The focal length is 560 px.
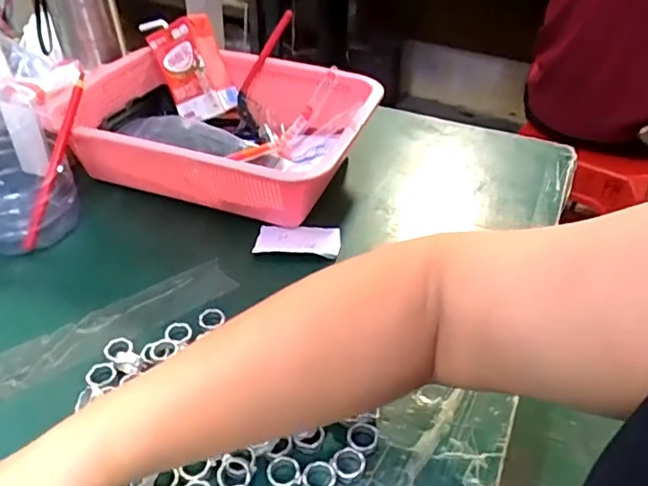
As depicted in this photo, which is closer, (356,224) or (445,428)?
(445,428)

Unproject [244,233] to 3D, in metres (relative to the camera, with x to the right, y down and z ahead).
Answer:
(-0.075, -0.009, 0.529)

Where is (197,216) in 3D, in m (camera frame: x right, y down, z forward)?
(-0.122, -0.025, 0.544)

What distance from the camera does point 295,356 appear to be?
298mm

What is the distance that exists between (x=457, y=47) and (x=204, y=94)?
1.601m

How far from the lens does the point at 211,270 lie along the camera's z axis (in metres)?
0.491

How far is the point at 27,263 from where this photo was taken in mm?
493

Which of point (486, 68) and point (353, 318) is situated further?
point (486, 68)

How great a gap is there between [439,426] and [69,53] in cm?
57.1

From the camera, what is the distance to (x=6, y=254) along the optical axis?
0.496 meters

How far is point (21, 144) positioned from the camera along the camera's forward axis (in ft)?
1.712

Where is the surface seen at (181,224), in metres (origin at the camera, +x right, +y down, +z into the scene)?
(-0.135, -0.017, 0.535)

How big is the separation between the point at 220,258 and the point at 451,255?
253mm

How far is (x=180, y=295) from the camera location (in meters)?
0.459

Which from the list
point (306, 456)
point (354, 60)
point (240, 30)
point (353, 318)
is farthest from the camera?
point (354, 60)

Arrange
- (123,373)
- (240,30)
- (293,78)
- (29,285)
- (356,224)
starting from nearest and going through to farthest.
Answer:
(123,373), (29,285), (356,224), (293,78), (240,30)

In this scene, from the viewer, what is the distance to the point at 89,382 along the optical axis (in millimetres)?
389

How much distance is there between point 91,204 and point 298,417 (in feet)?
1.140

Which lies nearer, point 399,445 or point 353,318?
point 353,318

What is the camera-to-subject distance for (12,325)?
1.435 feet

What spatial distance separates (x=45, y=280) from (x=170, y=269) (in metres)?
0.105

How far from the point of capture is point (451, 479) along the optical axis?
35.0 cm

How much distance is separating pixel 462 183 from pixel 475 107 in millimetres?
1896
